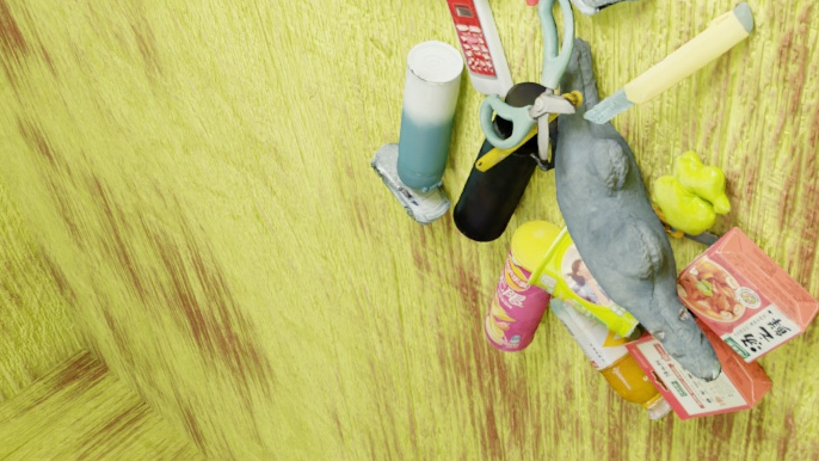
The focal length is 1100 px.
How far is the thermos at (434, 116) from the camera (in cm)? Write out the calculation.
Edge pixels: (437, 41), (421, 191)
True span parallel to the image plane ≈ 17.9 cm
Span in the image = √((437 - 421)² + (191 - 41)²) = 151 px
Distance from the camera = focal length × true span / span in the image = 1100 × 17.9 / 151 = 130.4 cm
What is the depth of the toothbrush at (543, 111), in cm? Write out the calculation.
Edge pixels: (475, 168), (580, 94)
True span parallel to the image plane ≈ 13.0 cm
Span in the image = √((580 - 475)² + (168 - 94)²) = 128 px
Distance from the camera = focal length × true span / span in the image = 1100 × 13.0 / 128 = 111.7 cm
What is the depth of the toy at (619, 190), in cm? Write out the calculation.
Edge pixels: (575, 41), (712, 381)
True span parallel to the image plane ≈ 36.4 cm
Span in the image = √((712 - 575)² + (381 - 41)²) = 367 px
Distance from the camera = focal length × true span / span in the image = 1100 × 36.4 / 367 = 109.1 cm
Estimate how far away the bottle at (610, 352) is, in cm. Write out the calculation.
Edge pixels: (568, 302), (658, 420)
True span parallel to the image plane ≈ 17.4 cm
Span in the image = √((658 - 568)² + (420 - 302)²) = 148 px
Distance from the camera = focal length × true span / span in the image = 1100 × 17.4 / 148 = 129.3 cm
